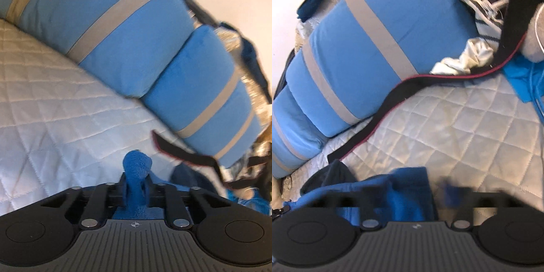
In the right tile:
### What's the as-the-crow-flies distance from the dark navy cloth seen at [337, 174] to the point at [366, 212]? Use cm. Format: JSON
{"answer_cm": 26.8}

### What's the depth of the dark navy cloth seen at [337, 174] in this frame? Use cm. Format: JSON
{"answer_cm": 29.5}

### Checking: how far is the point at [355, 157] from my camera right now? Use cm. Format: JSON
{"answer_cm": 36.7}

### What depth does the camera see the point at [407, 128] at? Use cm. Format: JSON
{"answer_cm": 29.3}

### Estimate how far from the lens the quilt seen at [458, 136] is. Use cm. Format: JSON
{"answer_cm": 22.0}

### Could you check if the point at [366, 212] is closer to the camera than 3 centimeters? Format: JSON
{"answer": false}

